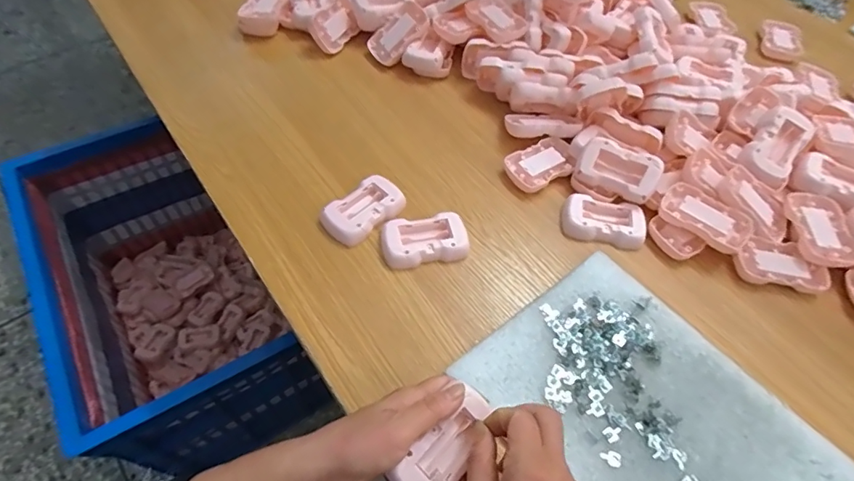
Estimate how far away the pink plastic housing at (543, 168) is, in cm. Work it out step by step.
Edges: (506, 174), (569, 145)
Real size ≈ 8.1 cm
Size in pixels = √((569 - 506)² + (174 - 145)²) = 69 px
Focal length ≈ 470 px
Distance from the camera = focal length × real size / size in pixels = 470 × 8.1 / 69 = 55.2 cm
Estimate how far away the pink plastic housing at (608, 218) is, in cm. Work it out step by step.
Edges: (560, 213), (646, 230)
Real size ≈ 9.5 cm
Size in pixels = √((646 - 560)² + (230 - 213)²) = 88 px
Distance from the camera = focal length × real size / size in pixels = 470 × 9.5 / 88 = 50.7 cm
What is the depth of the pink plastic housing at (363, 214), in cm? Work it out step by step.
Edges: (329, 233), (395, 185)
Real size ≈ 8.7 cm
Size in pixels = √((395 - 329)² + (233 - 185)²) = 82 px
Distance from the camera = focal length × real size / size in pixels = 470 × 8.7 / 82 = 49.9 cm
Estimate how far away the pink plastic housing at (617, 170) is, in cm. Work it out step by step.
Edges: (578, 157), (658, 183)
Real size ≈ 9.1 cm
Size in pixels = √((658 - 578)² + (183 - 157)²) = 84 px
Distance from the camera = focal length × real size / size in pixels = 470 × 9.1 / 84 = 50.9 cm
